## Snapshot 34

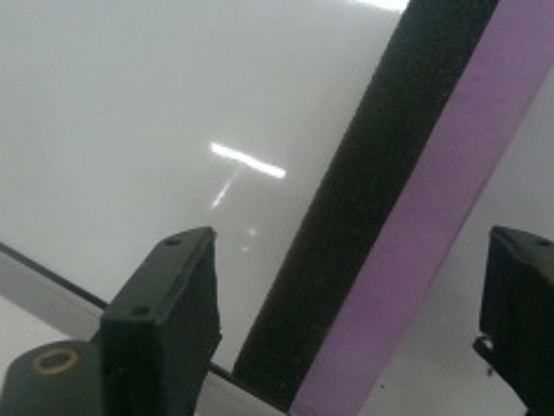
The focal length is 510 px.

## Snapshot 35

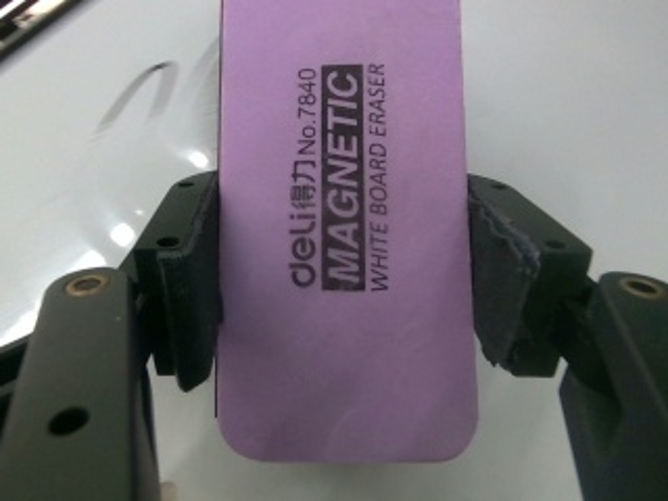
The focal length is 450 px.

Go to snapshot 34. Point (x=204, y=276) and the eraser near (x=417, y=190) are 4.3 cm apart.
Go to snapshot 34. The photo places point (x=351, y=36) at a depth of 14.3 cm.
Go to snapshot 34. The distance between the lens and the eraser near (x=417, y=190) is 9.6 cm.
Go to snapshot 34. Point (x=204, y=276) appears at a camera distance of 9.2 cm.
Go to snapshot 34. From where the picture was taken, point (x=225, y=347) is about 16.2 cm away.
